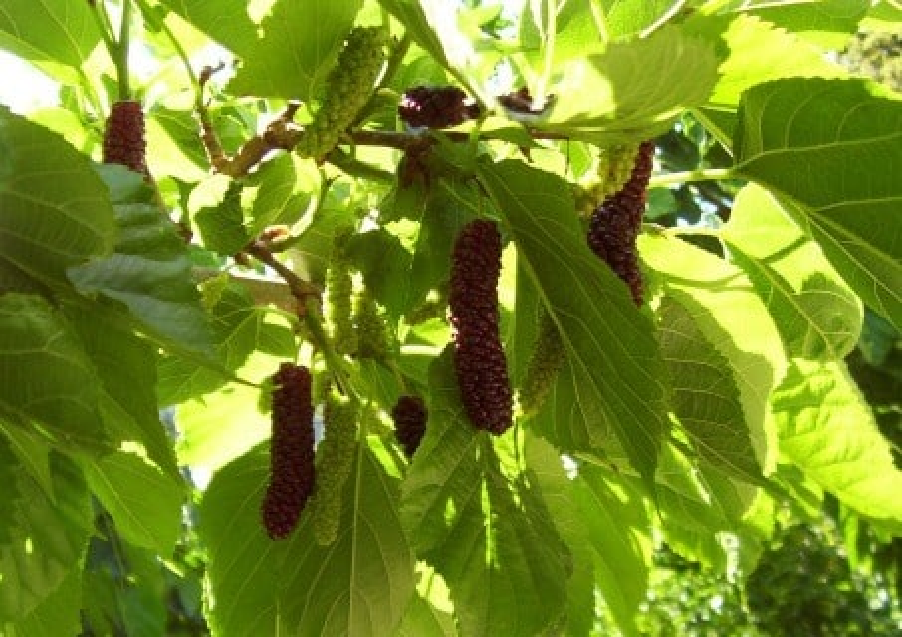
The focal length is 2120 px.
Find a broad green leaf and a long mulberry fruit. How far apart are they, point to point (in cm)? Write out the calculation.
Broad green leaf: pixel (586, 309), depth ~ 75.0 cm
Long mulberry fruit: pixel (478, 327), depth ~ 74.5 cm
Offset in the image plane ~ 3.9 cm
Depth offset = 75.0 - 74.5 = 0.5 cm
Total distance = sqrt(offset in the image plane**2 + depth offset**2) = sqrt(3.9**2 + 0.5**2) = 3.9 cm
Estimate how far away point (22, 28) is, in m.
0.86
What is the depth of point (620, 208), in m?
0.75
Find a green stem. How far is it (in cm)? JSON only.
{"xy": [691, 176], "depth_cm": 80.5}
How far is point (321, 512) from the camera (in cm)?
80.1
